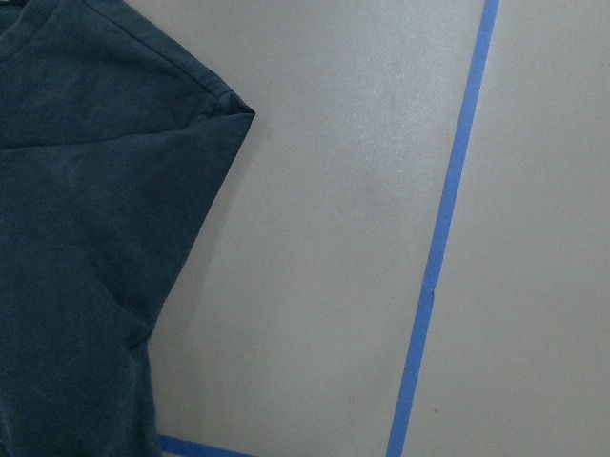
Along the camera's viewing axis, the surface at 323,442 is 274 mm out.
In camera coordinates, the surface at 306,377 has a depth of 278 mm.
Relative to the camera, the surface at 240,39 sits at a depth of 301 mm.
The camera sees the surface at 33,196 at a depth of 278 mm.
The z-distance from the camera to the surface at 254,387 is 275 mm.
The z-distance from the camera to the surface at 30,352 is 258 mm.
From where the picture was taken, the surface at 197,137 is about 289 mm away.
